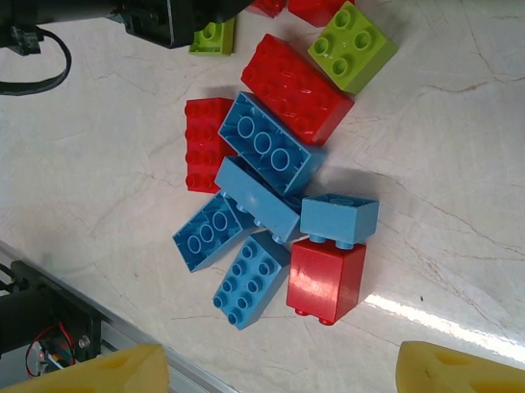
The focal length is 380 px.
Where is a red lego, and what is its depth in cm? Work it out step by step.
Pixel: (327, 281)
Edges: (288, 277), (360, 287)
Apparent size = sqrt((360 - 288)**2 + (287 - 277)**2) = 73 px
Physical size ~ 4.2 cm
Depth = focal length * physical size / apparent size = 380 * 4.2 / 73 = 21.9 cm
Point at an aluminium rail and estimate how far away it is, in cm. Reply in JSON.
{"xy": [115, 324], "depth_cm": 38.8}
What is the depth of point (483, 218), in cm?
18.4
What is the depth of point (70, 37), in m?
0.366
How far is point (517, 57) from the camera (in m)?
0.167
